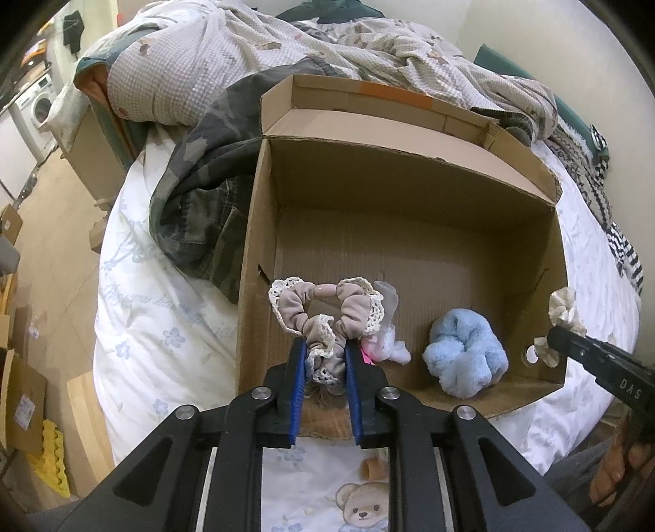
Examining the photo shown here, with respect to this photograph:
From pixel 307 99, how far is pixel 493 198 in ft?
0.806

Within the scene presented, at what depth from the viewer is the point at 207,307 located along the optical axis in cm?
22.7

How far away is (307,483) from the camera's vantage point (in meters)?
0.169

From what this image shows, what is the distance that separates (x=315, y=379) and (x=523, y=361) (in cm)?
25.2

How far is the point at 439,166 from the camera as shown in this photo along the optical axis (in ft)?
0.526

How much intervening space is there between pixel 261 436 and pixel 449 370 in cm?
17.3

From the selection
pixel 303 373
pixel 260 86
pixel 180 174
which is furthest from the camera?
pixel 260 86

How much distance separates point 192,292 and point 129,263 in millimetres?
103

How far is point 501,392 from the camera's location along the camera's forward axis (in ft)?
0.562

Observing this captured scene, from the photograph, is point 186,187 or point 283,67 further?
point 283,67

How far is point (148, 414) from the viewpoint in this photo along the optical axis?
170mm

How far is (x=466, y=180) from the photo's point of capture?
170 millimetres

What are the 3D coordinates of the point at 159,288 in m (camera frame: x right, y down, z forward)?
(-0.173, 0.011, 0.222)

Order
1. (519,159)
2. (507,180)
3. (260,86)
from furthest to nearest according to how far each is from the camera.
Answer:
(260,86) → (519,159) → (507,180)

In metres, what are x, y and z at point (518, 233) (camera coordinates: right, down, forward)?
(0.228, -0.052, 0.229)

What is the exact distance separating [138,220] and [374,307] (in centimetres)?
30.9

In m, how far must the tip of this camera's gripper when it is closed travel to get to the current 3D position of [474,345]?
0.121

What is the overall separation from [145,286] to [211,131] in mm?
183

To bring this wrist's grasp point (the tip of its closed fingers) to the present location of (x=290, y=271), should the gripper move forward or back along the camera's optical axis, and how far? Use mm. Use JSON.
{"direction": "forward", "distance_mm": 105}

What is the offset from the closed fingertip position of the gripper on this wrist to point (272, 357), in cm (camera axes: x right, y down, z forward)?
(-4.7, 3.6, 8.6)

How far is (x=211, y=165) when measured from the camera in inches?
8.79

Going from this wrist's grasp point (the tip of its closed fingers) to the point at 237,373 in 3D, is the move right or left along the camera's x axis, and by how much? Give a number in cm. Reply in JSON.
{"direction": "left", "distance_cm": 4.5}

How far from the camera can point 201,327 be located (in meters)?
0.210

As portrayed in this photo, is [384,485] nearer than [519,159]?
Yes

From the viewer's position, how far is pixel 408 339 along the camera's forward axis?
9.11 inches

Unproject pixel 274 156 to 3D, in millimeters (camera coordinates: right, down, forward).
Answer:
(-35, -87, 162)
